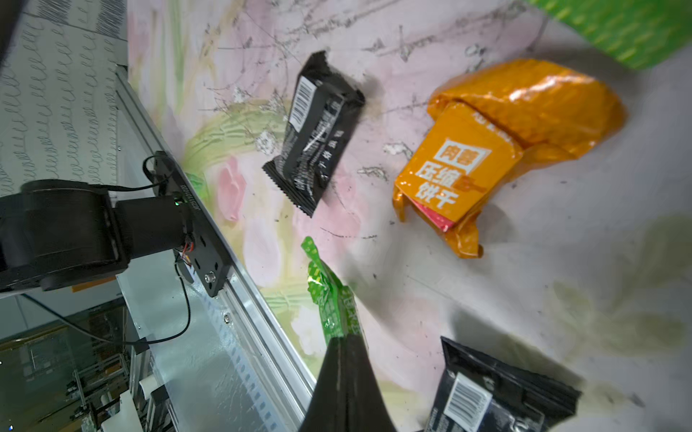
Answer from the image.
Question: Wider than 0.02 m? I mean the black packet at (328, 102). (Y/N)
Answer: Y.

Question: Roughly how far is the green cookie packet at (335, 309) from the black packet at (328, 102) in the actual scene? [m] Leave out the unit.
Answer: 0.097

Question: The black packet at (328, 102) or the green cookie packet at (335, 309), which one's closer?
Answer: green cookie packet

